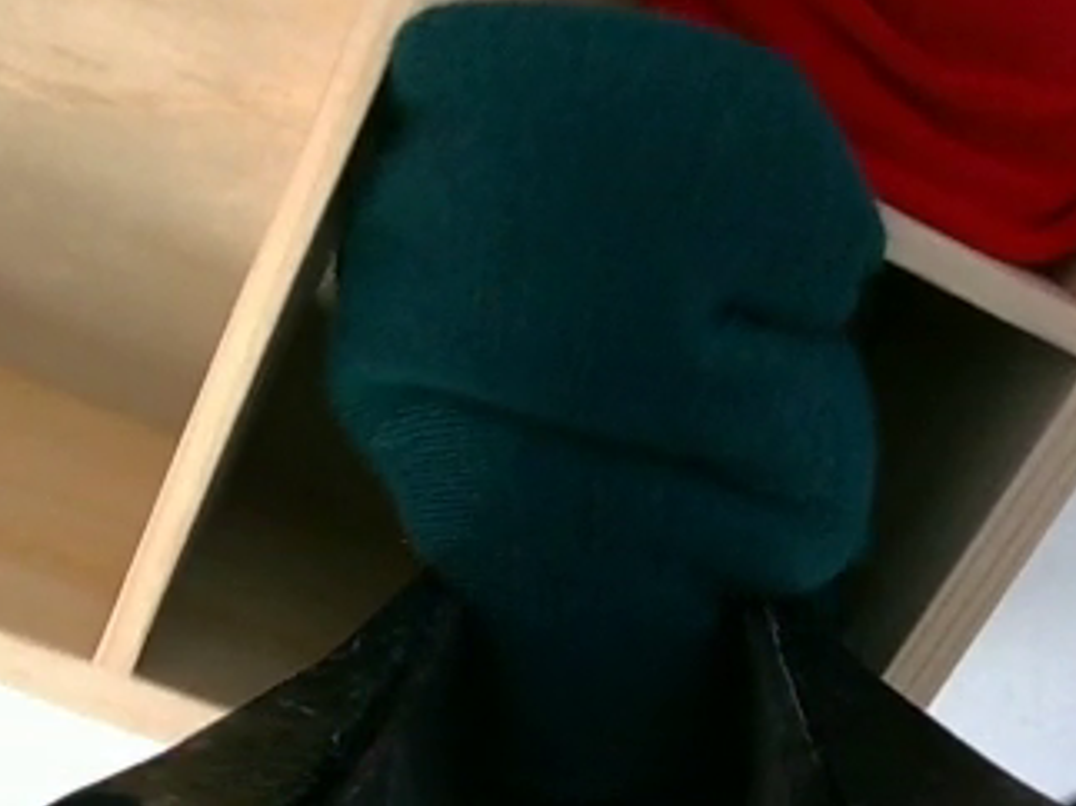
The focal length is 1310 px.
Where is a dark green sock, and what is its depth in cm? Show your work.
Position in the image: (614, 244)
Endpoints: (363, 452), (869, 473)
Span in pixels = √((869 − 363)² + (473 − 452)²) = 506 px
Actual span ≈ 4.8 cm
Distance from the camera = focal length × actual span / span in pixels = 1310 × 4.8 / 506 = 12.4 cm
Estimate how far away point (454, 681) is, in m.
0.105
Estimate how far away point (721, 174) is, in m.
0.116
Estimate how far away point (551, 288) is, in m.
0.116
